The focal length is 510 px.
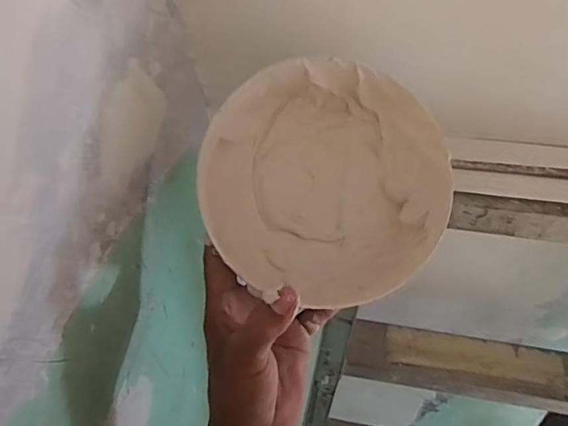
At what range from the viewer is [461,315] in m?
0.78

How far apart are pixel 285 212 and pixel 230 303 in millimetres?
83

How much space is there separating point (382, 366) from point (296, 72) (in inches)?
17.66

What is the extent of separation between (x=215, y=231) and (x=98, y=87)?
0.12m

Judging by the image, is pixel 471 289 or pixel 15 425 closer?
pixel 15 425

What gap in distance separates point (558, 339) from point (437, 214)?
0.55m

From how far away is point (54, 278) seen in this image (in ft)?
0.96

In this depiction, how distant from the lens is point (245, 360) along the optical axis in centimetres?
33.2

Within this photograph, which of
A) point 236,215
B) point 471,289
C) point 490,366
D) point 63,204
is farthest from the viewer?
point 471,289

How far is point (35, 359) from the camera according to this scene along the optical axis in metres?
0.28

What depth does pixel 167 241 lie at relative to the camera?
1.502 ft

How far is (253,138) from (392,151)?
111 millimetres

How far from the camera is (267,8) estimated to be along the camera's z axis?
41.1cm

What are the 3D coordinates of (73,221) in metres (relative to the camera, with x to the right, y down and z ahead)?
(-0.125, 0.005, 0.305)

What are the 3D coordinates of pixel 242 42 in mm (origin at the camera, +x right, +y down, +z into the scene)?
(-35, -146, 438)

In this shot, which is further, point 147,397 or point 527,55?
point 147,397

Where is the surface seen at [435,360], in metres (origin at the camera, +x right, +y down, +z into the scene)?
(0.199, 0.194, 0.674)

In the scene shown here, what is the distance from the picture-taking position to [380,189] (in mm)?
417

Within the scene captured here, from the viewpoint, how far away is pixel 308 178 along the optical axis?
1.352ft

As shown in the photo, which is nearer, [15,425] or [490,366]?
[15,425]

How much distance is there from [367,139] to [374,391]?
1.18 m

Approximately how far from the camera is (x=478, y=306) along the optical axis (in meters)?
0.77

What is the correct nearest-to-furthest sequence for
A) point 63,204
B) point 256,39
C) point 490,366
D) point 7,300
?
point 7,300 → point 63,204 → point 256,39 → point 490,366
